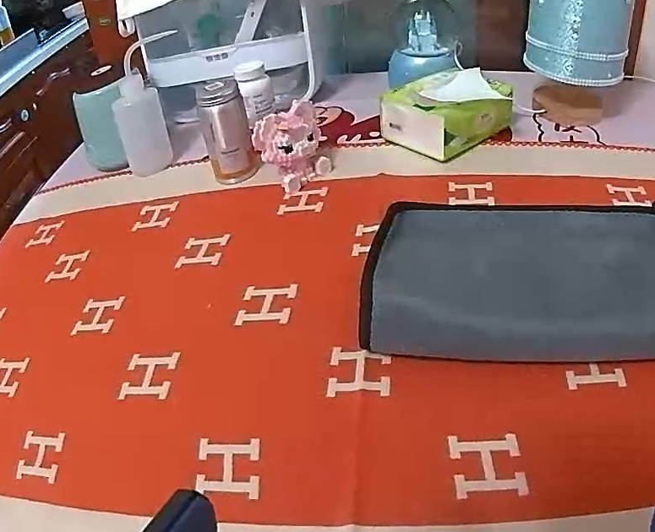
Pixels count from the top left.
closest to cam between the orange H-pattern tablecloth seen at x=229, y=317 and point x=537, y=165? orange H-pattern tablecloth seen at x=229, y=317
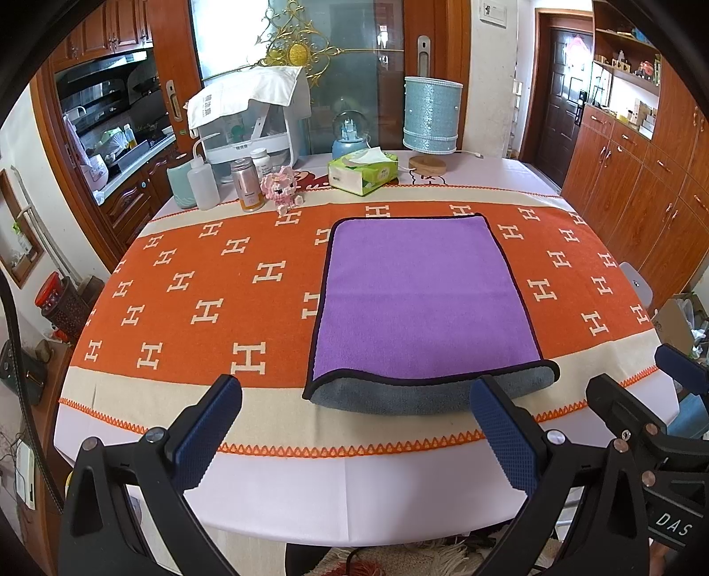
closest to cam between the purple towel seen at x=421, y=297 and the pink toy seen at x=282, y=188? purple towel
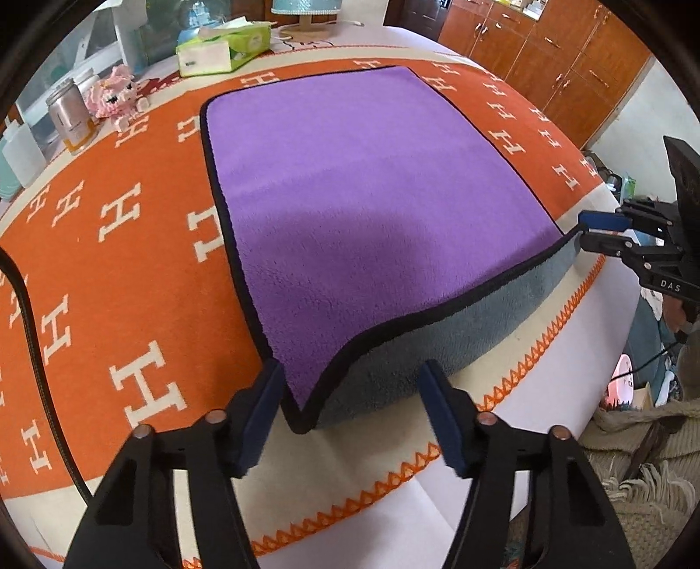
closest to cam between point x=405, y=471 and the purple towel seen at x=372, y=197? point x=405, y=471
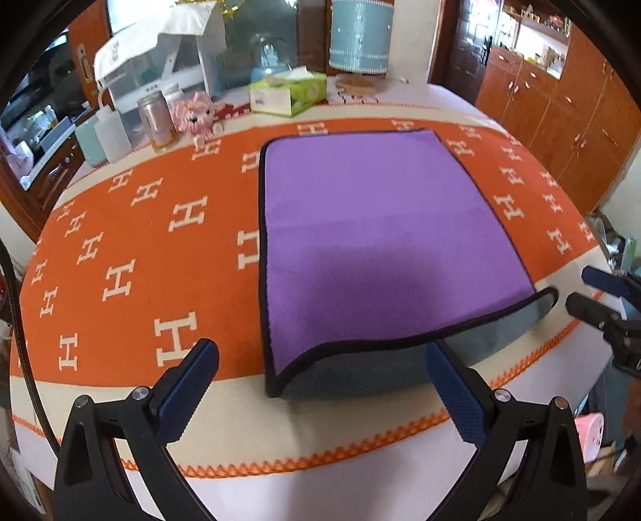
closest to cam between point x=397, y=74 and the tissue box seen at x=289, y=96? tissue box seen at x=289, y=96
